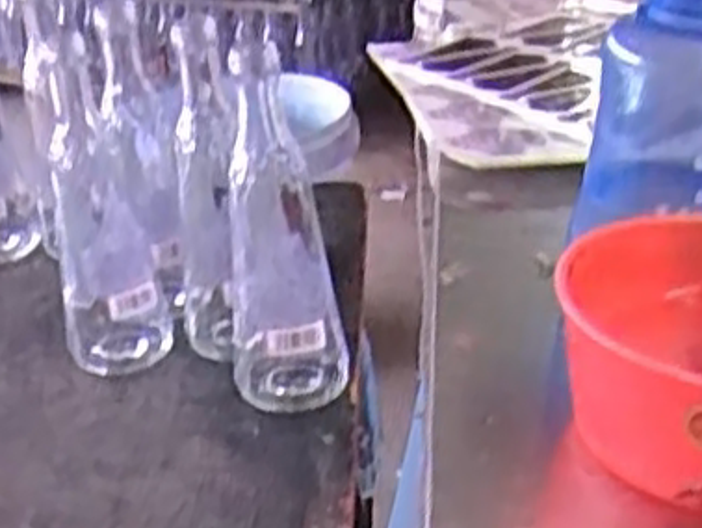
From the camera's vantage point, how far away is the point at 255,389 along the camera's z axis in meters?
0.707

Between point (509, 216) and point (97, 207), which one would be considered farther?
point (509, 216)

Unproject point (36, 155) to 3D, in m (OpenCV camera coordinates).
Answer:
(-0.242, -0.083, 0.905)

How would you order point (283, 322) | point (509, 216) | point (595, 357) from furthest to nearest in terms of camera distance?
point (509, 216), point (283, 322), point (595, 357)

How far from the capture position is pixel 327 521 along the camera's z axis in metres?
0.603

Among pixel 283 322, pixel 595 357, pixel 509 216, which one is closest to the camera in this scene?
pixel 595 357

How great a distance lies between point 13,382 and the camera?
2.480ft

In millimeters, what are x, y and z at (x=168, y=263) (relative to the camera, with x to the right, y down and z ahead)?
(-124, 0, 796)

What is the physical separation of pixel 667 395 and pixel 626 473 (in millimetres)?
65

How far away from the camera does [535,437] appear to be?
23.89 inches

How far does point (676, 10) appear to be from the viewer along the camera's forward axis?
665 millimetres

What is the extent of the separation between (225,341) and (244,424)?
0.088 m

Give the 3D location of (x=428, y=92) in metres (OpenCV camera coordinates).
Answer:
(0.063, -0.143, 1.014)

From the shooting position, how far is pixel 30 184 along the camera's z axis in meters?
0.920

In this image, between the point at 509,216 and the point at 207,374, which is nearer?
the point at 207,374

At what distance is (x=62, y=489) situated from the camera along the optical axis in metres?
0.642

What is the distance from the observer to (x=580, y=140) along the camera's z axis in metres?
0.898

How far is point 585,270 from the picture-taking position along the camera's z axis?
24.16 inches

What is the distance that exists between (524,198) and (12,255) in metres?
0.402

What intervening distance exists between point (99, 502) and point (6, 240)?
0.364 metres

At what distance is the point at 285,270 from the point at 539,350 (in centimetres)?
15.0

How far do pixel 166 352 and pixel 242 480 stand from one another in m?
0.161
